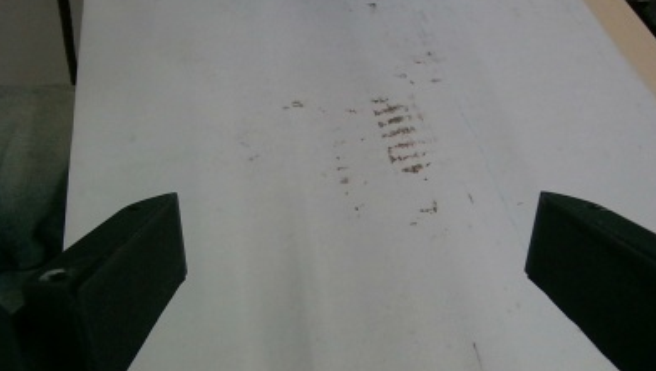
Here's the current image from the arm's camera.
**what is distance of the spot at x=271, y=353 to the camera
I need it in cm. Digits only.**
20.9

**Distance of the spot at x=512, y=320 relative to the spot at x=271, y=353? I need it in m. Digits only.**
0.155

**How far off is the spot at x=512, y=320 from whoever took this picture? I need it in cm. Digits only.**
23.7

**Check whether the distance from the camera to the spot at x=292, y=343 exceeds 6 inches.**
Yes

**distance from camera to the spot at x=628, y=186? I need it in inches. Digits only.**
11.7

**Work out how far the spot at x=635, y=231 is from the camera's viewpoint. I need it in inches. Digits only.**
2.9

